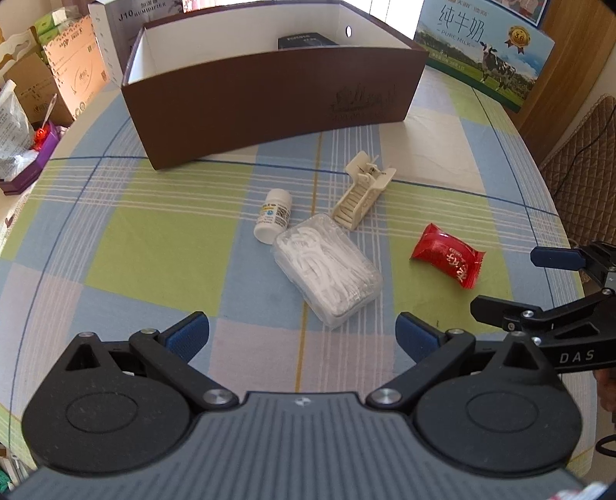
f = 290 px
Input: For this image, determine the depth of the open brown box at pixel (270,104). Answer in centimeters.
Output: 27.8
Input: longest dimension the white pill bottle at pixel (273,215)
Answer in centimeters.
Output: 5.4
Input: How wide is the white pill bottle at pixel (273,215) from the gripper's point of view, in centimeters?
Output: 2.8
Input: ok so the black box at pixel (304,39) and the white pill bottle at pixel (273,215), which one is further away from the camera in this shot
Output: black box
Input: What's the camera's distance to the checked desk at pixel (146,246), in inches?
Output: 9.9
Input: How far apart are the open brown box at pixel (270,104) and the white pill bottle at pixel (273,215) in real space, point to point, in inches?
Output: 5.1
